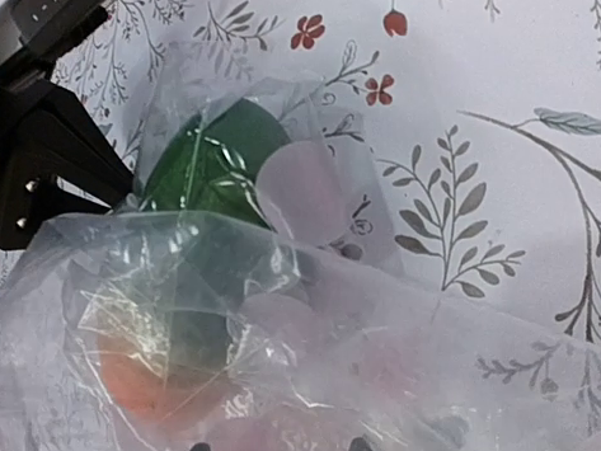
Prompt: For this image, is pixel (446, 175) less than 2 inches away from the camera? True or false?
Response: false

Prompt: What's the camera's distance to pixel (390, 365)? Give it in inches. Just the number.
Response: 4.8

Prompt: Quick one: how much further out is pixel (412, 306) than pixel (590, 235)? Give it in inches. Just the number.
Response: 1.0

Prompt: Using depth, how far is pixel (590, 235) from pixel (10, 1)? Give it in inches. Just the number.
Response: 7.4

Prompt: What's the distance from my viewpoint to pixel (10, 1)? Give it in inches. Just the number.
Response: 4.3

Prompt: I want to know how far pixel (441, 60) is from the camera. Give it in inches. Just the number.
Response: 5.1

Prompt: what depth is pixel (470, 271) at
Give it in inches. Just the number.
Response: 4.6

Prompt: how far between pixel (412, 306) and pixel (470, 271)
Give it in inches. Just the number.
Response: 0.8

